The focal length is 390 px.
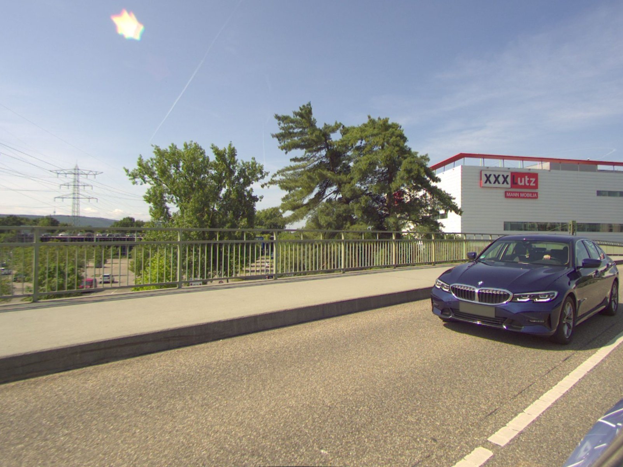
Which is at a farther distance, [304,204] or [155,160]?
[155,160]

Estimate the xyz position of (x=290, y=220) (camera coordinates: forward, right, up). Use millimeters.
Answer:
(23250, -1273, 758)

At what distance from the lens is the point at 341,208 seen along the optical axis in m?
22.4

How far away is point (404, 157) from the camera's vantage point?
69.5 ft

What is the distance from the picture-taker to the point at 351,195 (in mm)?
22207

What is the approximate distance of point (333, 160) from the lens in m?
25.2

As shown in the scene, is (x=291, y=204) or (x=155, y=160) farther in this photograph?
(x=155, y=160)

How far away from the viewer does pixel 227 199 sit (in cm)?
4662

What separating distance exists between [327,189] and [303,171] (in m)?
2.54

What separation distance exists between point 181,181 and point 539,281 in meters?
40.6

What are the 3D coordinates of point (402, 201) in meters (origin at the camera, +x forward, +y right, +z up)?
(24.93, 5.79, 2.00)

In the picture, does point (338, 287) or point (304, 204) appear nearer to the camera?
point (338, 287)

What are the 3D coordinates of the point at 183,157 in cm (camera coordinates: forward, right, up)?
(4466, -1497, 855)

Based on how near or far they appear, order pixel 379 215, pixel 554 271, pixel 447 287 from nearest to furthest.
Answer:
pixel 554 271
pixel 447 287
pixel 379 215

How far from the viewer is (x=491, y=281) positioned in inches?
218

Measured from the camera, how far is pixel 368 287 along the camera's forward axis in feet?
27.8

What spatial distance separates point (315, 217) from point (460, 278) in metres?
17.8

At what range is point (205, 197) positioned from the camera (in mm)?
44707

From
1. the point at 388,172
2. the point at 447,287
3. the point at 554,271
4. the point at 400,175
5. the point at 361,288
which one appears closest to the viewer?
the point at 554,271

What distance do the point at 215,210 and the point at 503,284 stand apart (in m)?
42.8

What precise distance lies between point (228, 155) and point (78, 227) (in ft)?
130

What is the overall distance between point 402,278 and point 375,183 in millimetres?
11417

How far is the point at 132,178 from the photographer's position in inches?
1750
